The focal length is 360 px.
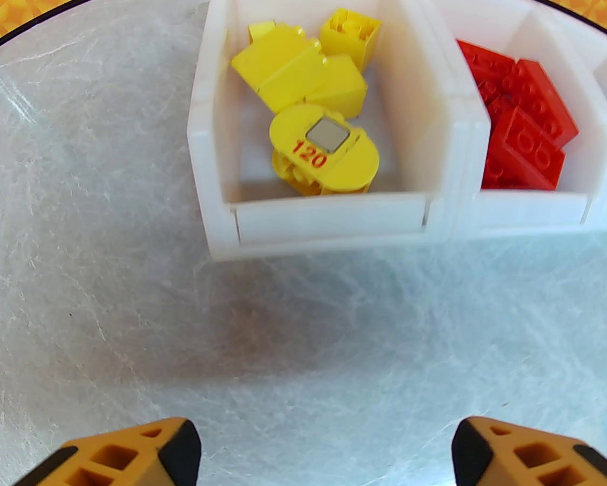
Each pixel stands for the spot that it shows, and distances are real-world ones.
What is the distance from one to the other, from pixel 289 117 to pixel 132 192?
0.111 meters

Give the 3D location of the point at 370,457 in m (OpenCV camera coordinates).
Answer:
(0.036, 0.118, 0.170)

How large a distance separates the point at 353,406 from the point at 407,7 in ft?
0.745

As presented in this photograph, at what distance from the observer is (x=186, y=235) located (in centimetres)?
20.4

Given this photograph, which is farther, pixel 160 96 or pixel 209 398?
pixel 160 96

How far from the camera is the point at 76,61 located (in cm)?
25.1

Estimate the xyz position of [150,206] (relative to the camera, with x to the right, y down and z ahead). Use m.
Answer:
(-0.095, -0.023, 0.209)

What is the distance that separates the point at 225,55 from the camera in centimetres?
16.6

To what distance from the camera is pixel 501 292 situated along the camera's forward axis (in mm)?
198

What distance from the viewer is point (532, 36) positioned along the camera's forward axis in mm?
193

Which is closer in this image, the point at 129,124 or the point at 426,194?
the point at 426,194

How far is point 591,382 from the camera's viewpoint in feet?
0.590

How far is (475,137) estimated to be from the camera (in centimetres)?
14.3

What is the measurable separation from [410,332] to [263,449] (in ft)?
0.344

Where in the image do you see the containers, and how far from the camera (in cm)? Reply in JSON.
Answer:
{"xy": [329, 221], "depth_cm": 16.5}

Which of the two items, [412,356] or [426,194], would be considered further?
[412,356]

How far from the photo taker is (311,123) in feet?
0.615

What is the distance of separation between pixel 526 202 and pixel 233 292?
0.557 ft
